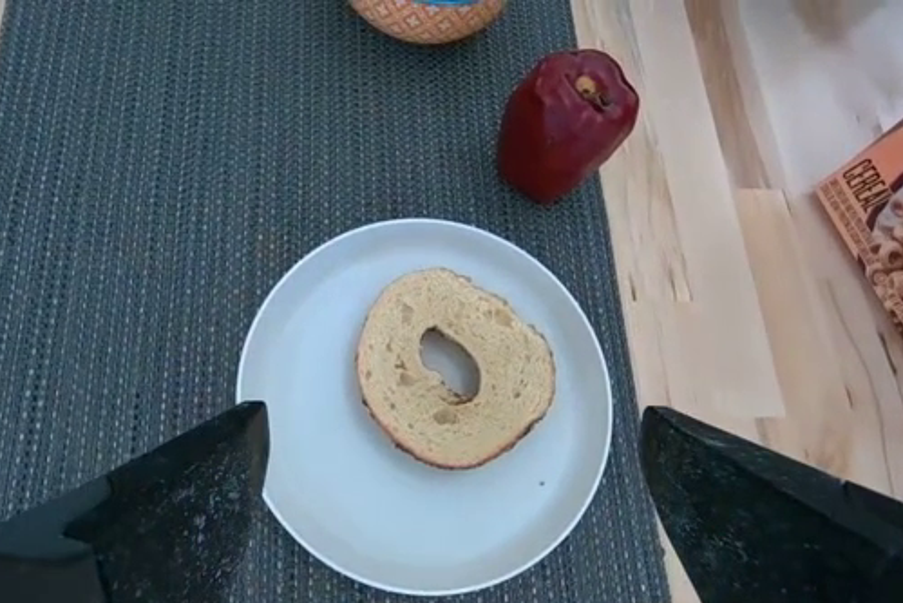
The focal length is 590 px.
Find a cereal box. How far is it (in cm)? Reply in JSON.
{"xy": [896, 198], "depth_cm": 34.6}
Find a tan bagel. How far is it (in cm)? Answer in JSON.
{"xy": [455, 431], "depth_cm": 28.8}
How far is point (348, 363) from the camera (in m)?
0.309
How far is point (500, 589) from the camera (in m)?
0.288
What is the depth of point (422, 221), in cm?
32.2
